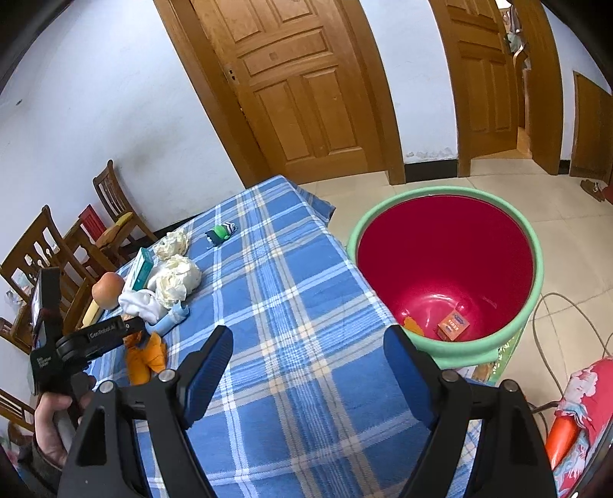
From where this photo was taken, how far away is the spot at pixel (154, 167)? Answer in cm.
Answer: About 131cm.
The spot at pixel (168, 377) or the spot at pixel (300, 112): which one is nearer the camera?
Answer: The spot at pixel (168, 377).
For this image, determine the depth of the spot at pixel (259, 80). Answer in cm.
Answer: About 108cm.
